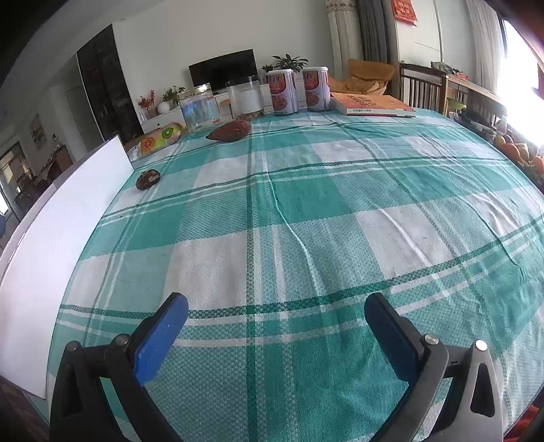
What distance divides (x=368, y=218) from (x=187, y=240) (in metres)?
0.174

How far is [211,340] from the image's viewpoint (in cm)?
12.2

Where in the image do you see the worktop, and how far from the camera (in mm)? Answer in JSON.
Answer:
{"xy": [306, 211], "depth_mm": 199}

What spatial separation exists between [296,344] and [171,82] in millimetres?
3217

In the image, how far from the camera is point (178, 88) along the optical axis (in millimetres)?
2124

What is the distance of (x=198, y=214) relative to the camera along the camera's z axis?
22.1cm

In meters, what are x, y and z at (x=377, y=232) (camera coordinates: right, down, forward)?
(0.088, -0.001, 0.166)

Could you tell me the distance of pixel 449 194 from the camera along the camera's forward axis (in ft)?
0.609

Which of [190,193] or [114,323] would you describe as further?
[190,193]

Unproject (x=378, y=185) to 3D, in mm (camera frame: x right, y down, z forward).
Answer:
(117, -55, 212)

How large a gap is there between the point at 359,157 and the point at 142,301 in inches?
12.07

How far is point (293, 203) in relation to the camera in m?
0.210

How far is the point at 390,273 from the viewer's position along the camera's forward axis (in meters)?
0.137

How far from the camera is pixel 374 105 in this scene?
40.2 cm

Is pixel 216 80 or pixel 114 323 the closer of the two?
pixel 114 323

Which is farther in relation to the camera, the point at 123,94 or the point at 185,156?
the point at 123,94

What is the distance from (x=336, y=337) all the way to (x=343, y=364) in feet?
0.061

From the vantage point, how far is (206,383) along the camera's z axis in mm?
101
